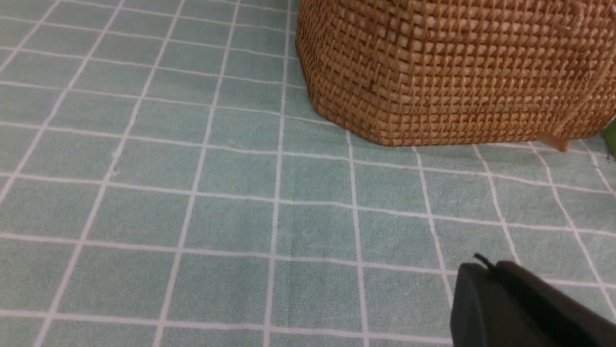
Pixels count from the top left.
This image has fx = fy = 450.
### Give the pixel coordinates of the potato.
potato not visible

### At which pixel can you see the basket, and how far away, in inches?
(454,71), 11.0 inches

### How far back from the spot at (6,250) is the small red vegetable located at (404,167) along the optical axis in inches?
can't see any small red vegetable

